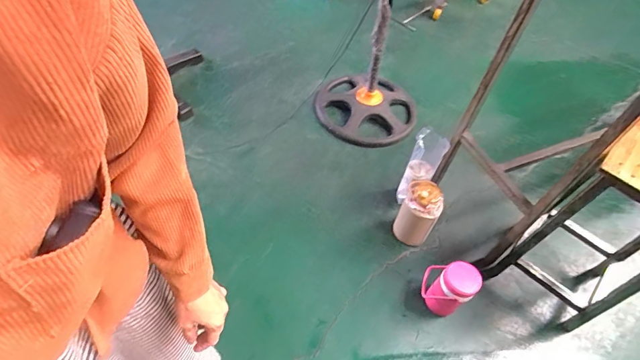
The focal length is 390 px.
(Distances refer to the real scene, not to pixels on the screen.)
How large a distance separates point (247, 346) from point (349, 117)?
3.460ft

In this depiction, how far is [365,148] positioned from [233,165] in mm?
584

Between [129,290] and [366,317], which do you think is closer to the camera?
[129,290]

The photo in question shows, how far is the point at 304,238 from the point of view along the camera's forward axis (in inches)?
57.42

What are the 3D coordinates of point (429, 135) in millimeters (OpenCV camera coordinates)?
(410, -168, 1449)

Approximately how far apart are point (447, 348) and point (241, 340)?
666 mm

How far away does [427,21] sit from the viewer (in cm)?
238.5

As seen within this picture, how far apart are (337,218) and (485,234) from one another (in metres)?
0.58

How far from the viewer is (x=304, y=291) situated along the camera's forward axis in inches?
52.06

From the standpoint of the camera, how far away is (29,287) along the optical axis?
0.783ft

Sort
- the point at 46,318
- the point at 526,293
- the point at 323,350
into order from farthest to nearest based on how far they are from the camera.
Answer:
the point at 526,293, the point at 323,350, the point at 46,318

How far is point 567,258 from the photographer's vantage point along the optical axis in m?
1.46

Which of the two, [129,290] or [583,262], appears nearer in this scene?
[129,290]

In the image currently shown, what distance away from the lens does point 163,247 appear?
48.1 centimetres

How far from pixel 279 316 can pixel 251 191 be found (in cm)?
51.4

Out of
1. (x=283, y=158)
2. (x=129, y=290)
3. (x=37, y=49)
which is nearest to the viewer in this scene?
(x=37, y=49)

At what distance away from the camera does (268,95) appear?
2022 mm

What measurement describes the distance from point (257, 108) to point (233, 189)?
0.55m

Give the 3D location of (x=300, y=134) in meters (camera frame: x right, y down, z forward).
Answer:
(-0.091, -0.208, 1.769)

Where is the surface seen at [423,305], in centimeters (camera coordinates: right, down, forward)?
(35.1, 42.6, 130.5)

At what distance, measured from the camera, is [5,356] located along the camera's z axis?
0.874ft

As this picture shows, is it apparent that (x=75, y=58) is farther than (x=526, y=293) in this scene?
No

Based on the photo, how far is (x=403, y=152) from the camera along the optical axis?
5.374 feet
